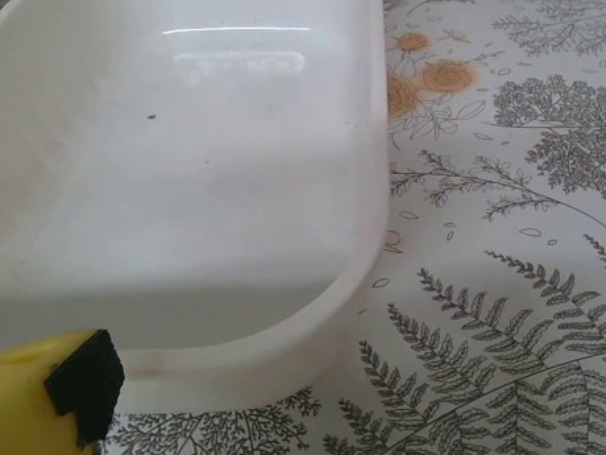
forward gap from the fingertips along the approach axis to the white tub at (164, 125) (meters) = 0.17
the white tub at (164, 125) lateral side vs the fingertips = left
